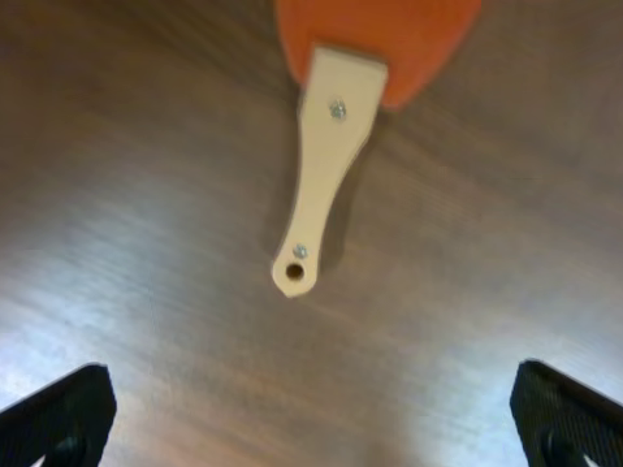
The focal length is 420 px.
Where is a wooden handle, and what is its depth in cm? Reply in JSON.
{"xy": [347, 77], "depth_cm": 19.3}
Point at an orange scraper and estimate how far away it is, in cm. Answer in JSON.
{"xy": [368, 47], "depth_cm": 19.5}
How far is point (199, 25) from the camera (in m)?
0.210
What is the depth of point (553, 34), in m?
0.190
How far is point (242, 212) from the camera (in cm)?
24.3
